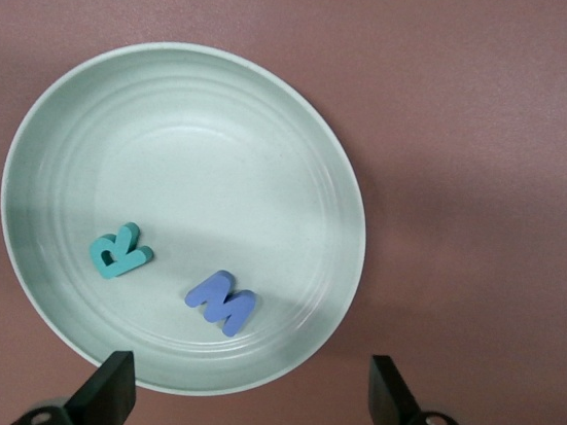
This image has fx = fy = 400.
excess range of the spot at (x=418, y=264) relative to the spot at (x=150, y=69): 3.7 centimeters.
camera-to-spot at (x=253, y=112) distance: 21.5 centimeters.
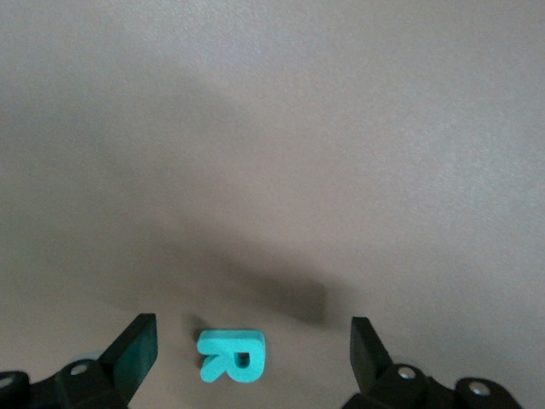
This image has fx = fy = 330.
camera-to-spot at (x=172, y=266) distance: 16.6 centimeters.
